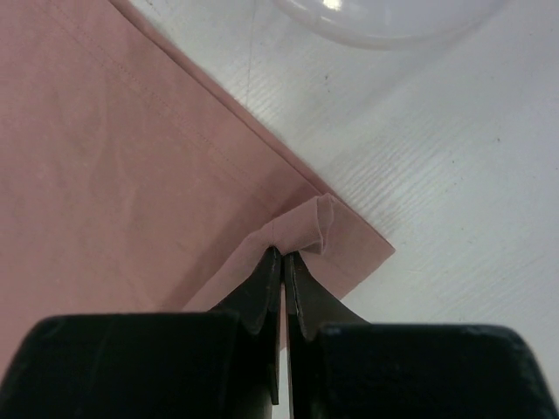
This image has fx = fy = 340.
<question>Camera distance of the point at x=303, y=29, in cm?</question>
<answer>It's roughly 16.9 cm from the lens.</answer>
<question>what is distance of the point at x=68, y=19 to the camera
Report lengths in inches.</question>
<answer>Roughly 6.6 in.</answer>
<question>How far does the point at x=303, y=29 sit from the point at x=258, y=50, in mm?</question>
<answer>Approximately 25 mm.</answer>
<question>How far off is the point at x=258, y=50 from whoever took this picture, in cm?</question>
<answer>17.1 cm from the camera.</answer>
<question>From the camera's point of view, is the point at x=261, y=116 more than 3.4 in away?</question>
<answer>Yes</answer>
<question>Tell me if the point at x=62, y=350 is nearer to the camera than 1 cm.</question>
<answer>No</answer>
